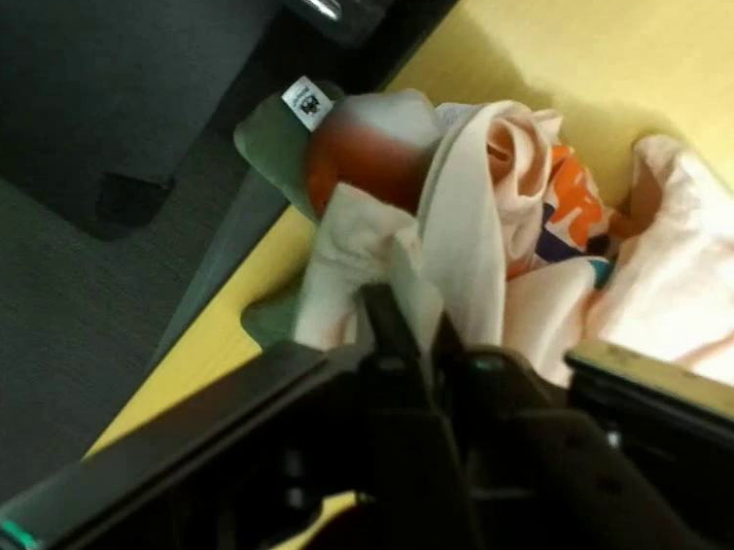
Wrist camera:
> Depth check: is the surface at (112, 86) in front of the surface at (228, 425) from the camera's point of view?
no
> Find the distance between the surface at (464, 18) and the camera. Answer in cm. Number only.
37.1
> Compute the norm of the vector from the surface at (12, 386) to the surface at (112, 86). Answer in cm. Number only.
139.0
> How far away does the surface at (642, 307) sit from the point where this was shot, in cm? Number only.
37.1
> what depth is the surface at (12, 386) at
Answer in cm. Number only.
148.8
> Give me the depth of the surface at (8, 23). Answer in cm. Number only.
29.8
